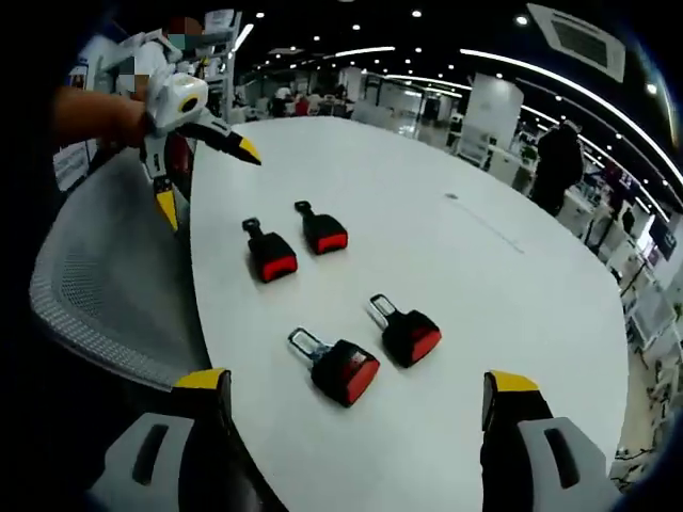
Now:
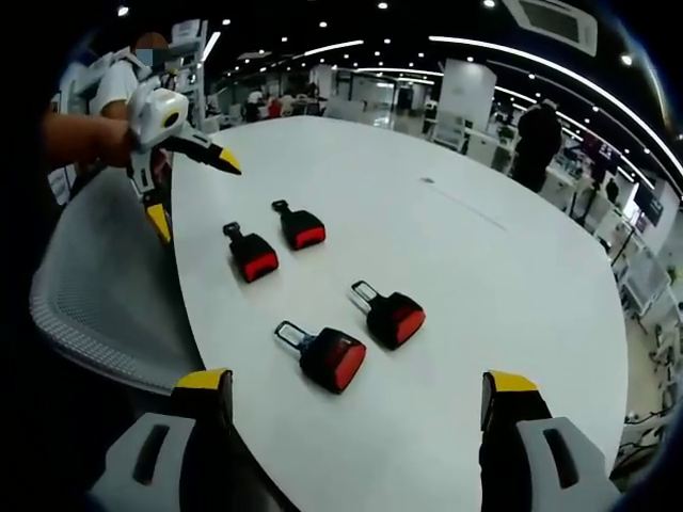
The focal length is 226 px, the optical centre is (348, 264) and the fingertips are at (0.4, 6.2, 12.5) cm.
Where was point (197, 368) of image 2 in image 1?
[202, 367]
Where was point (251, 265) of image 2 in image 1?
[269, 265]
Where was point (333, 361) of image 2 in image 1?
[346, 375]
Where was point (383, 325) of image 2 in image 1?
[399, 343]
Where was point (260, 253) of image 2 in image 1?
[280, 253]
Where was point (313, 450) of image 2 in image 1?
[317, 461]
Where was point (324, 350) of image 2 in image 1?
[338, 363]
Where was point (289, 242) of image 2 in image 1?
[310, 246]
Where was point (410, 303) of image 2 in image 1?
[427, 322]
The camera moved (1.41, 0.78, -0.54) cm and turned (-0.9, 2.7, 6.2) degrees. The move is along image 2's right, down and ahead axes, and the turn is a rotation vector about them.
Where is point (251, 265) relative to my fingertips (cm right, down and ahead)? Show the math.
Same point in image 1: (269, 265)
Lens distortion: small
Without the rotation = (269, 265) rotated by (0.9, -2.7, -6.2) degrees = (257, 271)
Disparity in x = 257 - 251 = 6 px, too small to triangulate
Depth by eye ≈ 26.3 cm
Right of the camera ≈ -12.1 cm
Down from the camera ≈ 0.1 cm
From the fingertips = (right, down, depth) - fingertips = (-12.1, 0.1, 26.3) - (0.4, 6.2, 12.5) = (-12.5, -6.1, 13.8) cm
Between the fingers? no
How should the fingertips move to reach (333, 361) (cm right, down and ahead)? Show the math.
Same point in image 1: (346, 375)
Lens distortion: too large to triangulate
Depth by eye ≈ 18.5 cm
Right of the camera ≈ -1.3 cm
Down from the camera ≈ 8.5 cm
From the fingertips = (right, down, depth) - fingertips = (-1.3, 8.5, 18.5) - (0.4, 6.2, 12.5) = (-1.7, 2.3, 6.0) cm
Between the fingers? no
